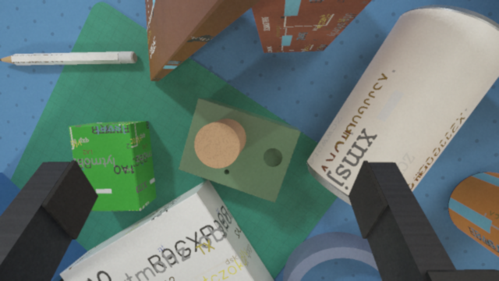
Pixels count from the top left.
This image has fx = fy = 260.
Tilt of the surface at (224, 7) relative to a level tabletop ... 90°
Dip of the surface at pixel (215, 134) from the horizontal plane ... 0°
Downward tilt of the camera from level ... 79°
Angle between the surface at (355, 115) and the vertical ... 32°
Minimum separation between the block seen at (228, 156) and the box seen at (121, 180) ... 3 centimeters
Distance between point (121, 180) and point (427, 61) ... 22 centimeters
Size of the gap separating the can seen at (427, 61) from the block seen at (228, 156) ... 1 centimeter
